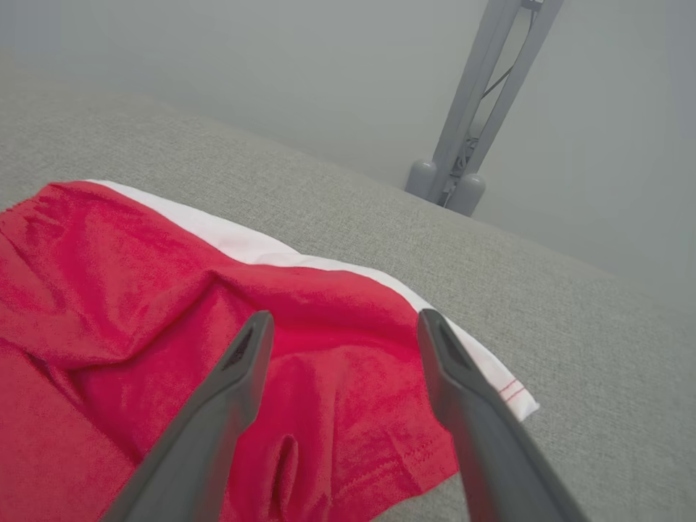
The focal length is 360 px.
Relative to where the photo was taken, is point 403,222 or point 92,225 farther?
point 403,222

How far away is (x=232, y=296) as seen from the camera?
0.180 metres

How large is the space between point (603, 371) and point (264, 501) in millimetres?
216

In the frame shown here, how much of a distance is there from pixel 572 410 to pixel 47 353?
26.8 cm

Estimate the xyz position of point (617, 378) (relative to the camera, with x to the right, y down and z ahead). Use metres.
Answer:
(0.171, 0.074, 0.226)

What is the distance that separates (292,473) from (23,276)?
6.32 inches

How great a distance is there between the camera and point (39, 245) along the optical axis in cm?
18.1

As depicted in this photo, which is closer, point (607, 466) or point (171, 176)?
point (607, 466)

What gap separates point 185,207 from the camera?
0.234 meters

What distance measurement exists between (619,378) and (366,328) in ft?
0.564

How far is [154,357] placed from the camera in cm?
16.3

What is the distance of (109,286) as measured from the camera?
174 mm

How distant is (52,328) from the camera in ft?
0.510

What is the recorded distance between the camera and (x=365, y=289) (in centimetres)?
18.9

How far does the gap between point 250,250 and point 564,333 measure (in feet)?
0.709

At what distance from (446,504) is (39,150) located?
1.225 feet

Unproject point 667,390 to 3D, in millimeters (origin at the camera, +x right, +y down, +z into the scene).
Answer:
(207, 84, 228)

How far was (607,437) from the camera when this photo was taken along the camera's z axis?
19.6 centimetres

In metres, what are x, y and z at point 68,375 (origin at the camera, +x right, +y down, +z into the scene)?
(-0.125, 0.051, 0.153)

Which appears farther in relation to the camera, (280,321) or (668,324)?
(668,324)

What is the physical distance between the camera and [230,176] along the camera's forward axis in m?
0.291
